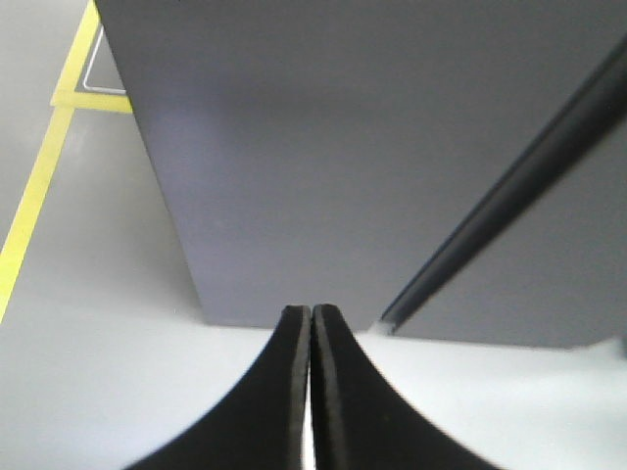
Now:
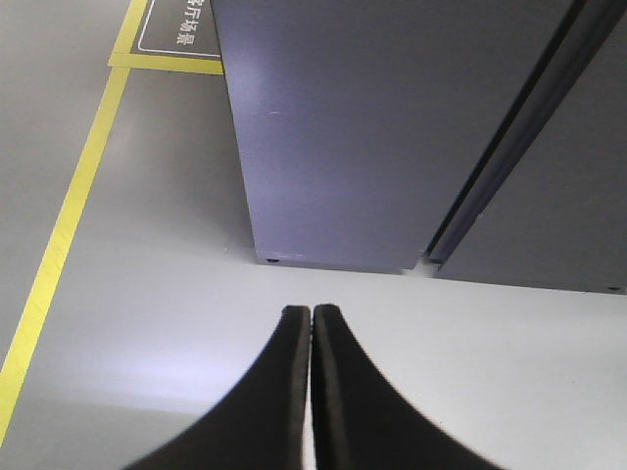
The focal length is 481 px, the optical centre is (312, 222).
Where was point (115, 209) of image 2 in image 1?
[56, 265]
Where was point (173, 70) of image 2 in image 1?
[121, 112]
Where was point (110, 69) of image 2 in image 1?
[52, 108]
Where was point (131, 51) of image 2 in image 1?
[76, 89]
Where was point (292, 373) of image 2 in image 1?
on the gripper
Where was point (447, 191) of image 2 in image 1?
[397, 277]
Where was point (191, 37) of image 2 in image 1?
hidden
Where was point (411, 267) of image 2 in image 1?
[367, 328]
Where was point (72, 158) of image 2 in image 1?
[9, 208]
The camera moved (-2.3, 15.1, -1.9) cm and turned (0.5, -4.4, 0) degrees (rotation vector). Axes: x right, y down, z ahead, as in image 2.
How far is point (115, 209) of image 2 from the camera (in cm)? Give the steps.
Match in image 1: (56, 265)
Lens distortion: small
Corrected for the turn = (56, 265) rotated by (-0.5, 4.4, 0) degrees = (101, 268)
Parallax in y = 268 − 209 = 59 px
Pixels from centre = 268 − 222 = 46 px
Depth = (focal length × move down − pixels from centre × move ahead) / parallax = (481 × 15.1 − 46 × (-1.9)) / 59 = (7263.1 − (-87.4)) / 59 = 7350.5 / 59 = 124.6 cm
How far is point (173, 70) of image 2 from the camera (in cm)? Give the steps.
Match in image 1: (121, 112)
Lens distortion: small
Corrected for the turn = (121, 112) rotated by (-0.5, 4.4, 0) degrees = (163, 119)
Parallax in y = 119 − 70 = 49 px
Pixels from centre = 119 − 222 = -103 px
Depth = (focal length × move down − pixels from centre × move ahead) / parallax = (481 × 15.1 − (-103) × (-1.9)) / 49 = (7263.1 − 195.7) / 49 = 7067.4 / 49 = 144.2 cm
